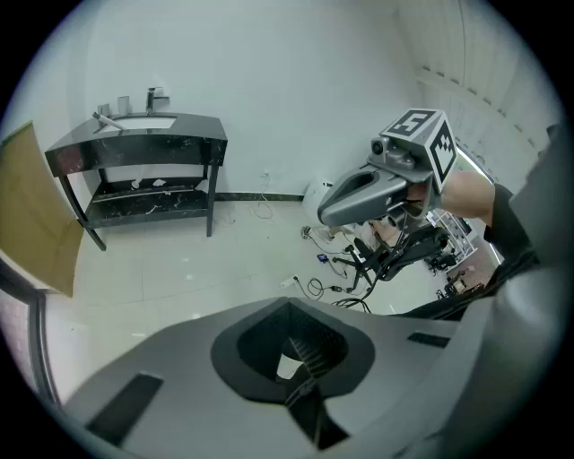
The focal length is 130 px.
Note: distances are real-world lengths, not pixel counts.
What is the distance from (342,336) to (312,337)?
0.098ft

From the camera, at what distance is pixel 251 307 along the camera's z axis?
8.1 cm

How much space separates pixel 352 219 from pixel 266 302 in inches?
5.49

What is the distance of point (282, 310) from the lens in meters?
0.092

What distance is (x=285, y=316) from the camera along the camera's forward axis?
0.311ft

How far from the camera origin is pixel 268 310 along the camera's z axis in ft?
0.266

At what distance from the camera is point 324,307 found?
0.083 meters

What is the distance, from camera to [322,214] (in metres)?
0.175

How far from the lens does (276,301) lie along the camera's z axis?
0.094 m

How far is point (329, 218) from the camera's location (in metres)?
0.172

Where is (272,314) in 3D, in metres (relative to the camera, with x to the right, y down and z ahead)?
(-0.011, 0.055, 0.080)

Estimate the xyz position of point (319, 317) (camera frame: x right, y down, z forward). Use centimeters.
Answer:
(1.9, 5.3, 7.3)

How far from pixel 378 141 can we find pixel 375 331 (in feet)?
0.700

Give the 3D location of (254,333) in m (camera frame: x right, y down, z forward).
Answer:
(-0.020, 0.057, 0.064)

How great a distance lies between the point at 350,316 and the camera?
0.067 m
